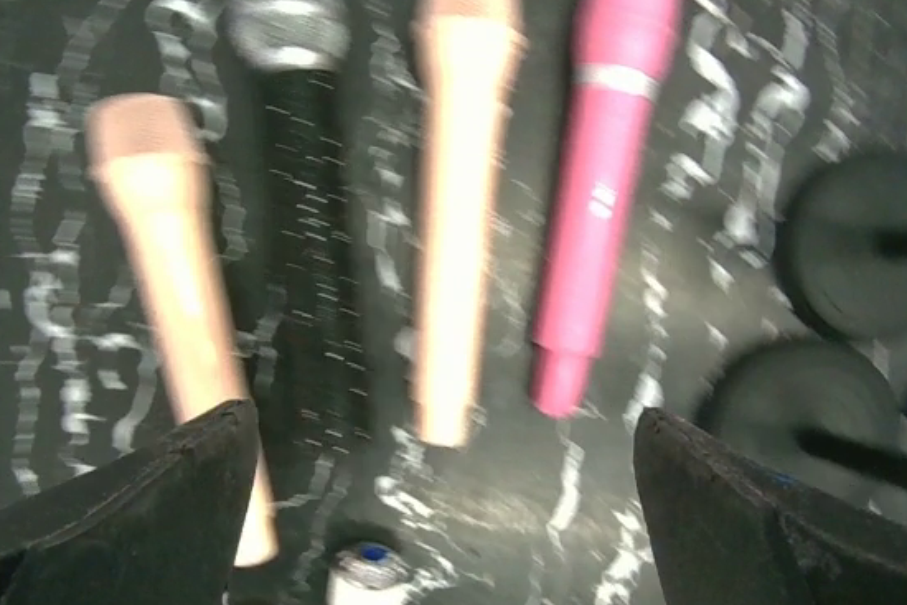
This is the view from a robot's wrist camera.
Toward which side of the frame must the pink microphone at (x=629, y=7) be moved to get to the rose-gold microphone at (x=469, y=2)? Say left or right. left
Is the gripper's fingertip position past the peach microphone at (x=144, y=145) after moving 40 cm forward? yep
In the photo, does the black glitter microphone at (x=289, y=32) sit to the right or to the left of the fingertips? left
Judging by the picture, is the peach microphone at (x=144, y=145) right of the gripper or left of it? left
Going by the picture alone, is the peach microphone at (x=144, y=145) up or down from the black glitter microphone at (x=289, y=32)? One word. down
